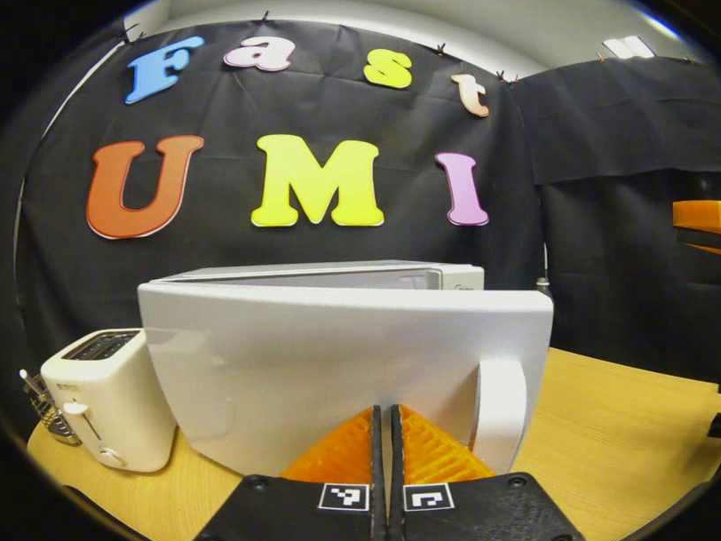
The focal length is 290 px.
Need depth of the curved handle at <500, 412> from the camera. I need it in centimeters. 10.4 centimeters
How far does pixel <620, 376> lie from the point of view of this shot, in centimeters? 35.1 centimeters
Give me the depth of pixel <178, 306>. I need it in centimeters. 17.1 centimeters
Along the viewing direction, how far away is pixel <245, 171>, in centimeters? 65.2 centimeters
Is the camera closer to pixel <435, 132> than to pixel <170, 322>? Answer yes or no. no
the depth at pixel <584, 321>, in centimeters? 84.7 centimeters
